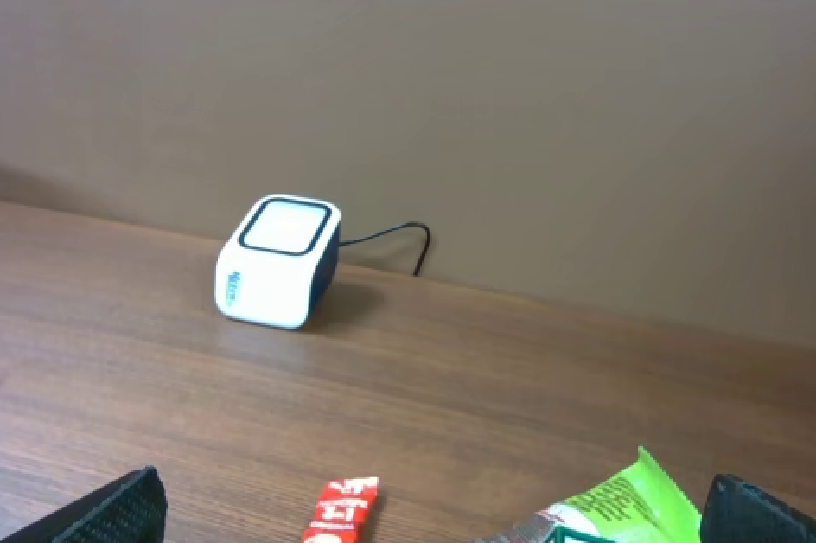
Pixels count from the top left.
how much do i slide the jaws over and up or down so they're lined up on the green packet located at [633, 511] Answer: 102 mm right, 150 mm down.
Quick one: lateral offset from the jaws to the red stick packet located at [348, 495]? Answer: 52 mm left.
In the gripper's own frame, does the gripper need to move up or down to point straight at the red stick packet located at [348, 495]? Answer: Down.
